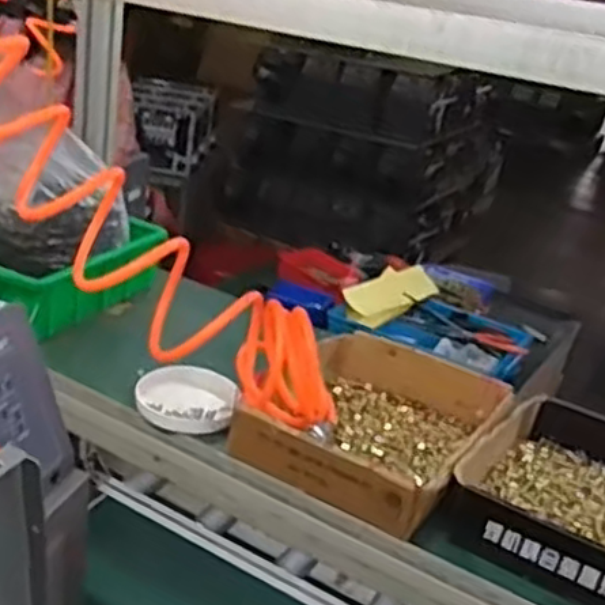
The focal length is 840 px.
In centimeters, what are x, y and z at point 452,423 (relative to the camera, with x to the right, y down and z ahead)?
(14.3, 11.9, 83.1)

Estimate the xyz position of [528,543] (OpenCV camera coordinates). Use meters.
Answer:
(0.167, 0.180, 0.638)

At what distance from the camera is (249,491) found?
72.4cm

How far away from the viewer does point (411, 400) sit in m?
0.860

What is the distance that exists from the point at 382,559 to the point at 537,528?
12.3 centimetres

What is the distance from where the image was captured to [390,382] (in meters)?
0.868

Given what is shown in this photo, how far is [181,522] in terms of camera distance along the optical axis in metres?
1.297

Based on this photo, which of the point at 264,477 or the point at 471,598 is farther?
the point at 264,477

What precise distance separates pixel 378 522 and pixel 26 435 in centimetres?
28.1

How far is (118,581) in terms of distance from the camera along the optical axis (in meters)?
1.088

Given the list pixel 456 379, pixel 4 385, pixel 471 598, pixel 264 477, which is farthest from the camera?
pixel 456 379

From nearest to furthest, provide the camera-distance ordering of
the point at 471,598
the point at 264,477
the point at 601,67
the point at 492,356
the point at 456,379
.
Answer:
the point at 601,67 < the point at 471,598 < the point at 264,477 < the point at 456,379 < the point at 492,356

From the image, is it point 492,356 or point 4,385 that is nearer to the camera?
point 4,385

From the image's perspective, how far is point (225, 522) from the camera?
51.99 inches

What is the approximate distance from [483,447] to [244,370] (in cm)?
21.7

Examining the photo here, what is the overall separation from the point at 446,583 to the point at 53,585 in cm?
30.7

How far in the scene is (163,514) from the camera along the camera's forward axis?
1295mm

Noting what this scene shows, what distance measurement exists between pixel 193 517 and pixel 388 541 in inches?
28.80

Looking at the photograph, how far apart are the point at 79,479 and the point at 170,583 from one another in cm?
56.9

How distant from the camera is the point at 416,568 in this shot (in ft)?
2.193

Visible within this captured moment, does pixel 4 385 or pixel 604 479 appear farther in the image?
pixel 604 479

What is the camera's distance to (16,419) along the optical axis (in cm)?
56.0

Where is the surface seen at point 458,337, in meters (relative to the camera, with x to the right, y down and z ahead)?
(0.330, 0.081, 1.863)
